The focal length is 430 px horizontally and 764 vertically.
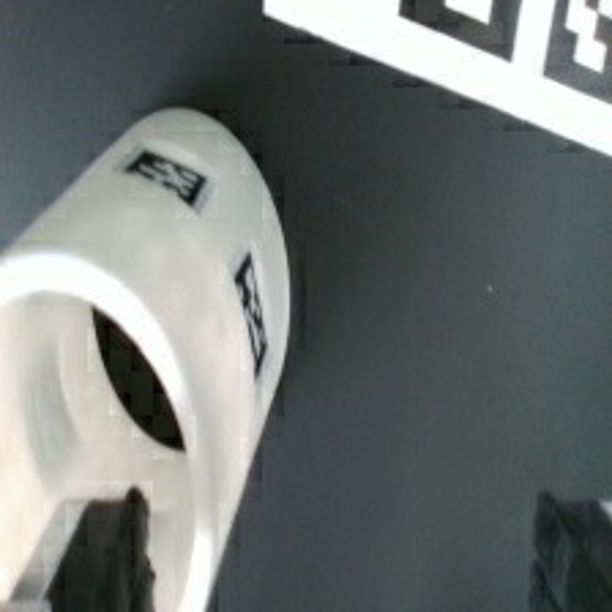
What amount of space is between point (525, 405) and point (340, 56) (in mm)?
122

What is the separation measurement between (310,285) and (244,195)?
4.4 centimetres

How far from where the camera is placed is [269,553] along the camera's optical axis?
20.5cm

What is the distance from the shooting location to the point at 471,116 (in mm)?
180

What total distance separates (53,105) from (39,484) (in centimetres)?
9.1

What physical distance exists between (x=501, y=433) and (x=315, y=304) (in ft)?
0.30

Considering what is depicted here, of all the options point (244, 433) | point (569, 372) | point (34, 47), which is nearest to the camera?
point (244, 433)

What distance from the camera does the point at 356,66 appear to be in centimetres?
17.6

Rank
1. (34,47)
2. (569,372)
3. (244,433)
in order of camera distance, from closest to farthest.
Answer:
(244,433)
(34,47)
(569,372)

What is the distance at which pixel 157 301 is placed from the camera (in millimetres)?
93

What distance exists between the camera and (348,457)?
19.9 centimetres

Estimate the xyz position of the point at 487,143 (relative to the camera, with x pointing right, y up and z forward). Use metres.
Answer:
(0.074, 0.037, 0.182)

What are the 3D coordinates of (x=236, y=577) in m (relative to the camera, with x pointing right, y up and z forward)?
(-0.035, -0.074, 0.206)

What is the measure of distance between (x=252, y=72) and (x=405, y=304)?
0.281 ft

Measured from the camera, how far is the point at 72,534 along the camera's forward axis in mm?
73

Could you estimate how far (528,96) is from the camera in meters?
0.18

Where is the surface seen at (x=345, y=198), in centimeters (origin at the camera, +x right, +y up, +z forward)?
(1.5, 2.5, 18.3)

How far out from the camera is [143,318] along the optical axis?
0.09 meters

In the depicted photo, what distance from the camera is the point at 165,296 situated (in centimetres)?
9.5

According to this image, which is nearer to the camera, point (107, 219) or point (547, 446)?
point (107, 219)

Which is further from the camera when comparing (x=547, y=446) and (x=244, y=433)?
(x=547, y=446)

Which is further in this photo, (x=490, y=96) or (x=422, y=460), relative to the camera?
(x=422, y=460)

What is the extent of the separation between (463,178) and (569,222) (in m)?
0.05
